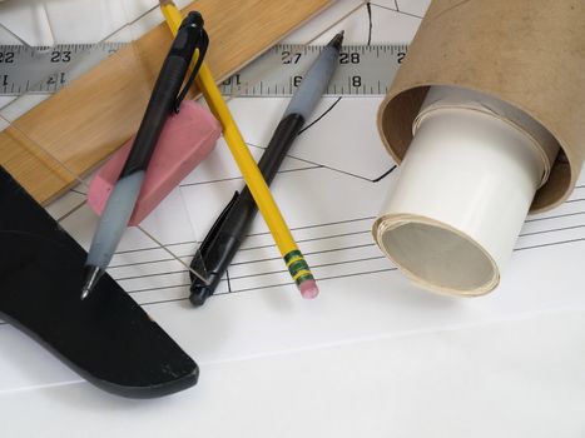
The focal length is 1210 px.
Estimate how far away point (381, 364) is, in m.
0.493
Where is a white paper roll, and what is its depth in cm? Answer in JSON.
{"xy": [464, 193], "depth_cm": 46.4}
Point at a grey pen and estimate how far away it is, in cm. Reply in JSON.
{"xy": [144, 147], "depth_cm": 51.2}
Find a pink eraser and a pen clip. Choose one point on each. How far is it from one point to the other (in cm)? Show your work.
Pink eraser: at (164, 160), depth ≈ 52.1 cm
Pen clip: at (196, 66), depth ≈ 54.3 cm
Difference across the image ≈ 4.5 cm
Depth difference = 54.3 - 52.1 = 2.2 cm
Straight-line distance = √(difference across the image² + depth difference²) = √(4.5² + 2.2²) = 5.0 cm
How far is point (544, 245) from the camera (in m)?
0.523
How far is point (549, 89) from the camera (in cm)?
45.8
